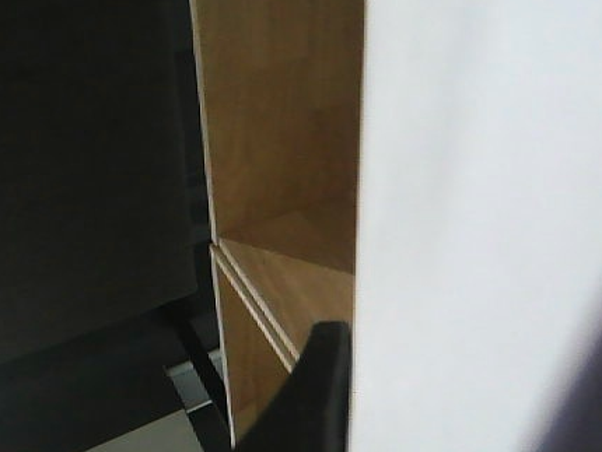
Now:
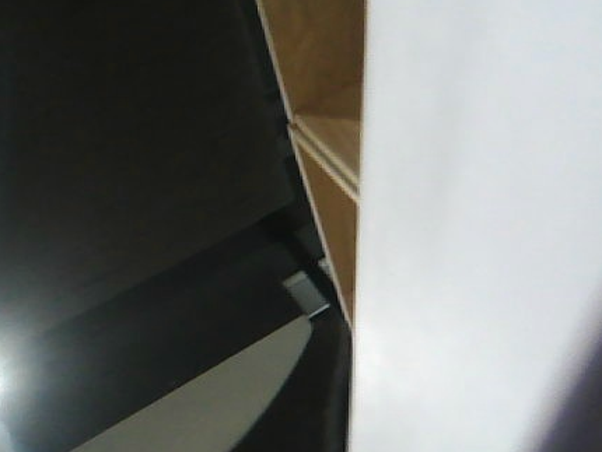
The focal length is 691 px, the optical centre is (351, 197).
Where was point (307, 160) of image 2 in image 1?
[222, 280]
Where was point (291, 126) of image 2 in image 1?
[214, 247]
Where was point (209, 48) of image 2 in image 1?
[139, 134]
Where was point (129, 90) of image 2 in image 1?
[50, 162]
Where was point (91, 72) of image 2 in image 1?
[15, 139]
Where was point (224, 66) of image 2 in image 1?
[151, 153]
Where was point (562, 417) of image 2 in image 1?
on the gripper
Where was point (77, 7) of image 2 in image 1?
[15, 77]
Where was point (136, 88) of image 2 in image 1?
[57, 162]
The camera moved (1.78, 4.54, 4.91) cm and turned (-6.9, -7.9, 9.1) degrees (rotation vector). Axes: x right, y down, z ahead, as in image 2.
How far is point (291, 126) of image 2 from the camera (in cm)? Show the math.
In image 1: (214, 247)
Lens distortion: small
With the camera's turn undone = (214, 247) rotated by (6.9, 7.9, -9.1) degrees = (314, 177)
Parallax in y = 177 - 126 = 51 px
Pixels from centre = 177 - 197 = -20 px
Depth = (focal length × move down - pixels from centre × move ahead) / parallax = (691 × 4.54 - (-20) × 4.91) / 51 = (3137.14 - (-98.2)) / 51 = 3235.34 / 51 = 63.4 cm
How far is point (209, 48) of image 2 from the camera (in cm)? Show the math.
In image 1: (139, 134)
Lens distortion: small
With the camera's turn undone = (139, 134) rotated by (6.9, 7.9, -9.1) degrees = (223, 79)
Parallax in y = 79 - 48 = 31 px
Pixels from centre = 79 - 197 = -118 px
Depth = (focal length × move down - pixels from centre × move ahead) / parallax = (691 × 4.54 - (-118) × 4.91) / 31 = (3137.14 - (-579.38)) / 31 = 3716.52 / 31 = 119.9 cm
